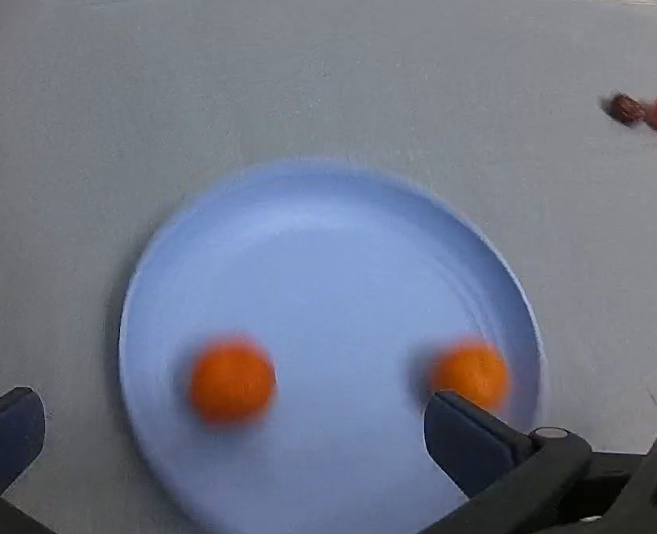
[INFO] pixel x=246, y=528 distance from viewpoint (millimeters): 215
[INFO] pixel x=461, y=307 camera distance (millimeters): 297
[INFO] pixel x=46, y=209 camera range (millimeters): 263
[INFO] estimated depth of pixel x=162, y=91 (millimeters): 339
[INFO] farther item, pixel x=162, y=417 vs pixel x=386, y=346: pixel x=386, y=346
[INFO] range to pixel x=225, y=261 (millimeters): 278
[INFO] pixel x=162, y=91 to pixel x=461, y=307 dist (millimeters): 216
